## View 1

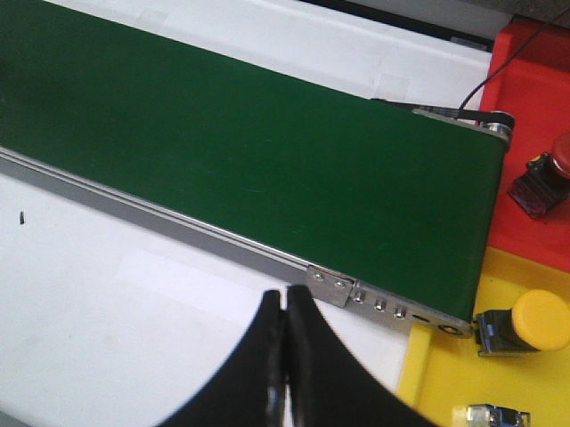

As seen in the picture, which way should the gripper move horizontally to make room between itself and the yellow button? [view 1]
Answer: left
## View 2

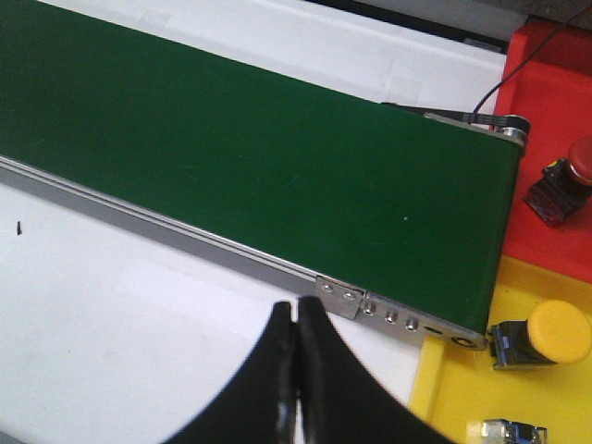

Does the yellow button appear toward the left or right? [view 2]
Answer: right
